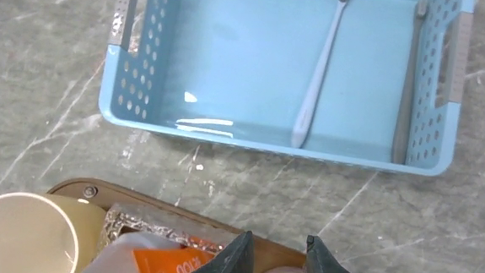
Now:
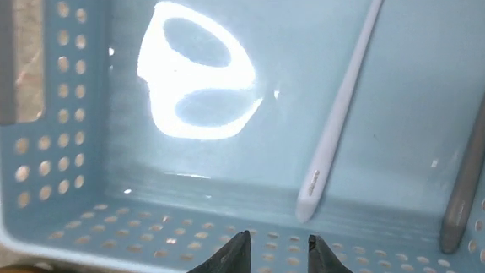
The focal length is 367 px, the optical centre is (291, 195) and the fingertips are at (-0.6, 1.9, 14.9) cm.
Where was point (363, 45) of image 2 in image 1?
[331, 36]
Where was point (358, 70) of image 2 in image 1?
[329, 51]
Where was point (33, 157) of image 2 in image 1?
[129, 75]
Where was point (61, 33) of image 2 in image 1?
[155, 1]
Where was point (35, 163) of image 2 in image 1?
[130, 77]
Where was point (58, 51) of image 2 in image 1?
[152, 11]
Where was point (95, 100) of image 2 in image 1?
[163, 51]
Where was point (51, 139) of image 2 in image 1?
[139, 67]
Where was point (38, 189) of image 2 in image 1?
[127, 96]
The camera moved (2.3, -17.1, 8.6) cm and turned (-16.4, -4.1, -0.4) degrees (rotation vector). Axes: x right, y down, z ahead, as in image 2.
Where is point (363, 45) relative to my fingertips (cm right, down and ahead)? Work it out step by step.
In image 1: (331, 36)
Lens distortion: small
With the camera's turn undone = (331, 36) rotated by (16.4, 4.1, 0.4) degrees = (370, -114)
Disparity in y = -114 − 45 = -159 px
Pixels from centre = -114 − 195 = -309 px
Depth = (focal length × move down − pixels from centre × move ahead) / disparity = (367 × (-17.1) − (-309) × 8.6) / (-159) = (-6275.7 − (-2657.4)) / (-159) = -3618.3 / (-159) = 22.8 cm
Right of the camera = (x − centre x) × depth / focal length = (363 − 291) × 22.8 / 367 = 4.5 cm
Down from the camera = (y − centre y) × depth / focal length = (45 − 195) × 22.8 / 367 = -9.3 cm
From the fingertips = (right, down, depth) − fingertips = (4.5, -9.3, 22.8) − (-0.6, 1.9, 14.9) = (5.1, -11.2, 7.9) cm
Is that point where the fingertips would close? no
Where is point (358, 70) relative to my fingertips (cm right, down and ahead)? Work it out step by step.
In image 1: (329, 51)
Lens distortion: small
With the camera's turn undone = (329, 51) rotated by (16.4, 4.1, 0.4) degrees = (367, -92)
Disparity in y = -92 − 70 = -162 px
Pixels from centre = -92 − 195 = -287 px
Depth = (focal length × move down − pixels from centre × move ahead) / disparity = (367 × (-17.1) − (-287) × 8.6) / (-162) = (-6275.7 − (-2468.2)) / (-162) = -3807.5 / (-162) = 23.5 cm
Right of the camera = (x − centre x) × depth / focal length = (358 − 291) × 23.5 / 367 = 4.3 cm
Down from the camera = (y − centre y) × depth / focal length = (70 − 195) × 23.5 / 367 = -8.0 cm
From the fingertips = (right, down, depth) − fingertips = (4.3, -8.0, 23.5) − (-0.6, 1.9, 14.9) = (4.9, -9.9, 8.6) cm
Is that point where the fingertips would close? no
